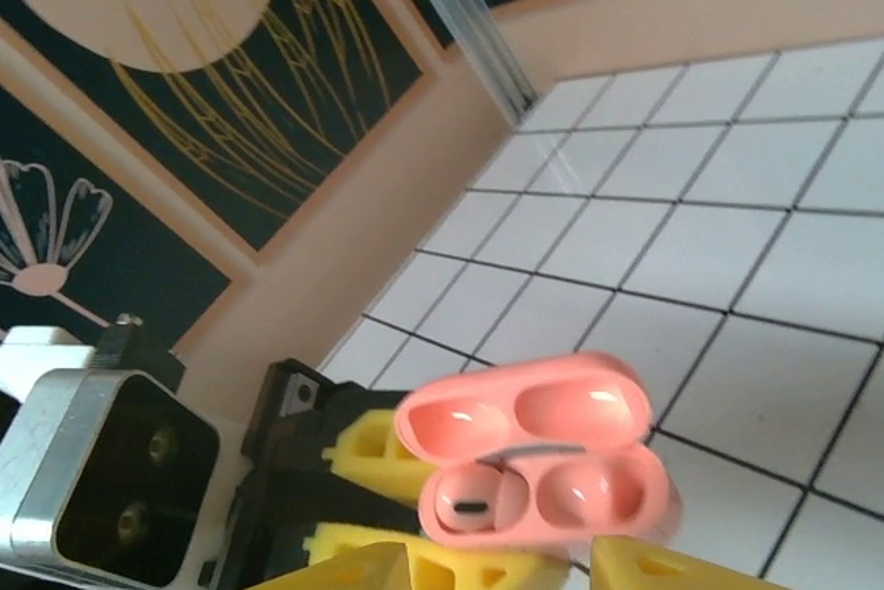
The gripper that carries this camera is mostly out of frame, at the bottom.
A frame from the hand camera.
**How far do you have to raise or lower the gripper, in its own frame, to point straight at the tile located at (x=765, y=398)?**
Down by 5.0 in.

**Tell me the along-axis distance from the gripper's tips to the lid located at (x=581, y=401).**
1.8 in.

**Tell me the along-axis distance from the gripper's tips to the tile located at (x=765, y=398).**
10.0 in.

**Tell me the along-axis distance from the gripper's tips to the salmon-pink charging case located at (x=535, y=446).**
1.9 in.

